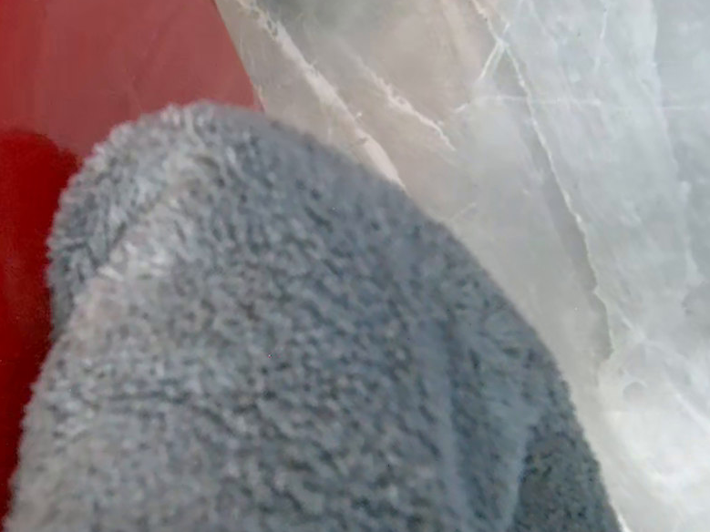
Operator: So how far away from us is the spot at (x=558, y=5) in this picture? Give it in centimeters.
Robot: 25.1
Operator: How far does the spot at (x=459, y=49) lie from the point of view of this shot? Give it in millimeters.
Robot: 248
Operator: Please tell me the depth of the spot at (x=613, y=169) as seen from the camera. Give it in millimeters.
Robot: 238
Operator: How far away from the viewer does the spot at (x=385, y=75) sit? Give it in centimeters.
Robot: 24.6
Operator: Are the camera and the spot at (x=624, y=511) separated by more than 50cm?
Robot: No
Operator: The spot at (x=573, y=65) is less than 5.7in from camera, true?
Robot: No
